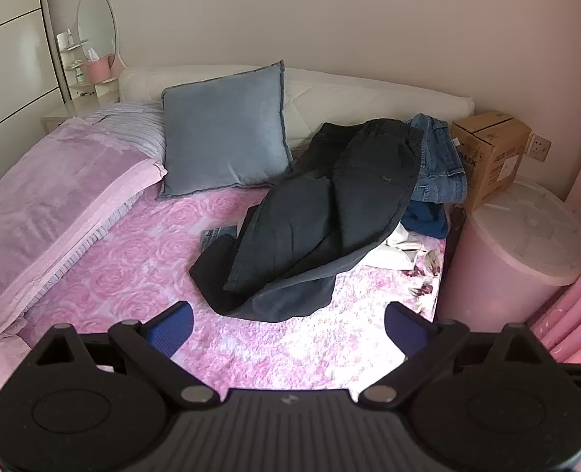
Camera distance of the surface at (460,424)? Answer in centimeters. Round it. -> 5 centimeters.
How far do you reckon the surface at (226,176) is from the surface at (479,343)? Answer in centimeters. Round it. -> 92 centimeters.
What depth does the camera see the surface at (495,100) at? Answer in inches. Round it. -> 35 inches.
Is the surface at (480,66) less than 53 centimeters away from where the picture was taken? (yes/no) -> No.
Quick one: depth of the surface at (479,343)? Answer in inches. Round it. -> 3 inches.
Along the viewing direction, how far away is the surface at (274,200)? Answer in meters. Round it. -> 0.81 meters.
